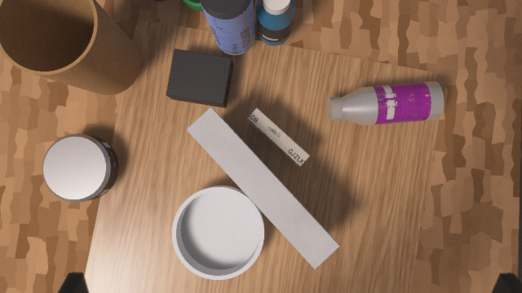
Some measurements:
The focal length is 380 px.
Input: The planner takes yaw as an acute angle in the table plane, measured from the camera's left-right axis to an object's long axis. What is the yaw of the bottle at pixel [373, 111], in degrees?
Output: 5 degrees
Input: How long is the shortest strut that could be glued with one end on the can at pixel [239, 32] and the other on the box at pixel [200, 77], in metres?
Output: 0.01 meters
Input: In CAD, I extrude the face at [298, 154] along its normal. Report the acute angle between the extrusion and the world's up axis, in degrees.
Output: 0 degrees
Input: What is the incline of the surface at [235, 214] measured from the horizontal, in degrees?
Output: 0 degrees
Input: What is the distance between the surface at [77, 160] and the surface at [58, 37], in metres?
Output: 0.15 meters
